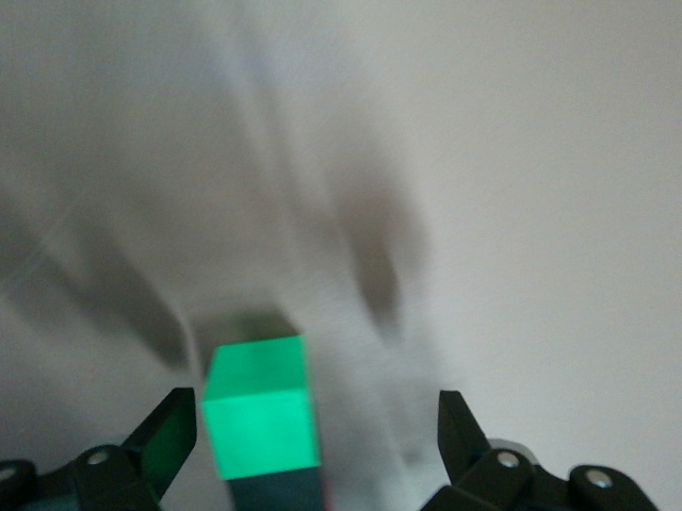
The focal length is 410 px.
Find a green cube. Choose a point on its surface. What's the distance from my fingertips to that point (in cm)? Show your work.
Where the fingertips would meet: pixel (318, 416), depth ≈ 16.4 cm
Green cube: pixel (261, 410), depth ≈ 13.1 cm
Forward = object depth - fingertip depth = 13.1 - 16.4 = -3.3 cm
Right of the fingertips ≈ -1.6 cm
Down from the fingertips ≈ -1.4 cm
Total distance = √(forward² + right² + down²) = √((-3.3)² + (-1.6)² + (-1.4)²) = 3.9 cm
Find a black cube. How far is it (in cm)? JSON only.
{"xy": [278, 492], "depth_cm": 14.6}
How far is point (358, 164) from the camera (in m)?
0.151
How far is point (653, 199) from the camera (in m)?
0.171
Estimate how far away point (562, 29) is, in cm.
14.6
